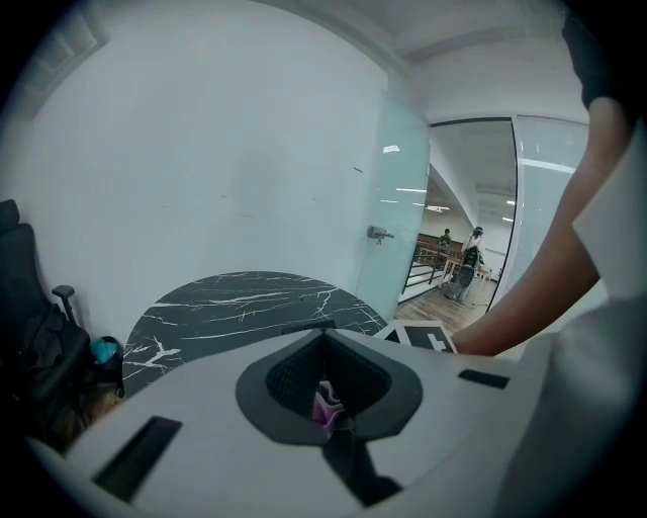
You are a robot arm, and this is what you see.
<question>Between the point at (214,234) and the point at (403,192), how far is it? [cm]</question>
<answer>approx. 146.4 cm</answer>
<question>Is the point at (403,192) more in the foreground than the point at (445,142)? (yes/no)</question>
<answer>yes</answer>
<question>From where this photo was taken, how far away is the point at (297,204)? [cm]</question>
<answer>approx. 82.4 cm</answer>
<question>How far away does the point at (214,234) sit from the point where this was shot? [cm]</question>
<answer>approx. 63.4 cm</answer>
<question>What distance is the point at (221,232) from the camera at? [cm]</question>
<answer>approx. 65.1 cm</answer>
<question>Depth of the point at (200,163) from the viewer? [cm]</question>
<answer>approx. 51.3 cm</answer>
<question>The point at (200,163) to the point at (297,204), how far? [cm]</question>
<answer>approx. 53.1 cm</answer>
